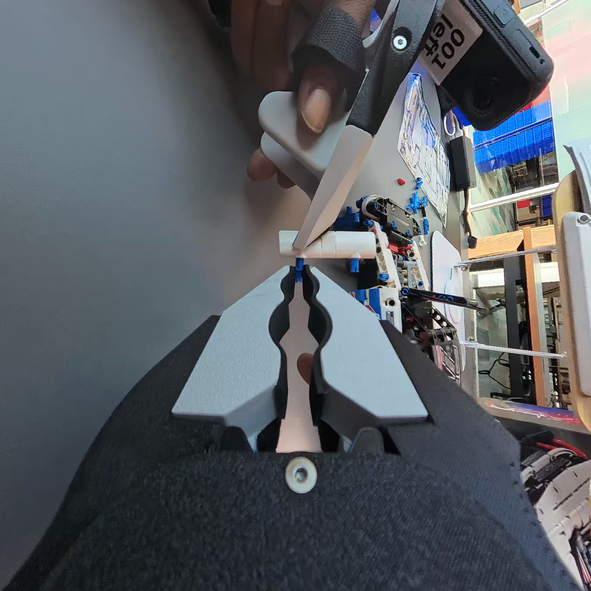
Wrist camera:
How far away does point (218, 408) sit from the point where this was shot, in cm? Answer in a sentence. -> The distance between the camera and point (218, 408) comes out to 6.6 centimetres.
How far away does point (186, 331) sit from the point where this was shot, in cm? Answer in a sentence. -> The distance between the camera and point (186, 331) comes out to 13.9 centimetres.
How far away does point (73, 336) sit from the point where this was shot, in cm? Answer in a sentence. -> The distance between the camera and point (73, 336) comes out to 10.8 centimetres.
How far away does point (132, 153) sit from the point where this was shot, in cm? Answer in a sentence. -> The distance between the camera and point (132, 153) comes out to 12.6 centimetres.
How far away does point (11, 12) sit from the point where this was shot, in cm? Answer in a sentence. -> The distance between the camera and point (11, 12) comes out to 10.0 centimetres.
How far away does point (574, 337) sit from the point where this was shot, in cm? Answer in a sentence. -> The distance between the camera and point (574, 337) comes out to 31.0 centimetres.
